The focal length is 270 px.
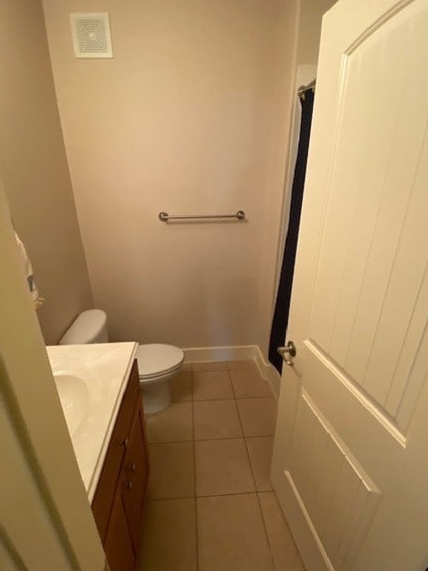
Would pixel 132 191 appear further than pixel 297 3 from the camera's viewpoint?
Yes

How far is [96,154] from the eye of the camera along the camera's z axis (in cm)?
167

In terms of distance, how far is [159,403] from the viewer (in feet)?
5.88

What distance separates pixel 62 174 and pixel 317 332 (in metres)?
1.63

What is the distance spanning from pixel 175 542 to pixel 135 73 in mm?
2404

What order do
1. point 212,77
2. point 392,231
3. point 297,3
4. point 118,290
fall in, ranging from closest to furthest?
point 392,231 < point 297,3 < point 212,77 < point 118,290

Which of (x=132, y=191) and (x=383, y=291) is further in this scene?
(x=132, y=191)

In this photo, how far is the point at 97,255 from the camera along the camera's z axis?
1.89m

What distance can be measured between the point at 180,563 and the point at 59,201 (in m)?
1.85

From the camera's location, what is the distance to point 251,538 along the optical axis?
117cm

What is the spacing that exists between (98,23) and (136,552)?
2478 millimetres

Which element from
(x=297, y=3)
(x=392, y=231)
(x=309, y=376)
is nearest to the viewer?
(x=392, y=231)

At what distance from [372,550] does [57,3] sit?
2.59 meters

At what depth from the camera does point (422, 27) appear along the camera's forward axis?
51 cm

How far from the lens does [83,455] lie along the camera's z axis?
65 cm

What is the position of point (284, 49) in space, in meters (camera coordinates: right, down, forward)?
(0.38, -1.29, 1.50)

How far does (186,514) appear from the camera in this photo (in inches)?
49.1

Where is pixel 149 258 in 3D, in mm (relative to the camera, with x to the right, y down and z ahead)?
(-472, -192, 1937)

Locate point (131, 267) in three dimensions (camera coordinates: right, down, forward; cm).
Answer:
(-61, -13, 195)

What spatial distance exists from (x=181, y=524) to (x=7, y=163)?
1754 millimetres

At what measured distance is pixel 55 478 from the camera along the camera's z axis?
33cm

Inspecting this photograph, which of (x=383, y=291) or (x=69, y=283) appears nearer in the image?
(x=383, y=291)

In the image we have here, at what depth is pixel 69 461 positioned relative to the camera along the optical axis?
1.20 ft
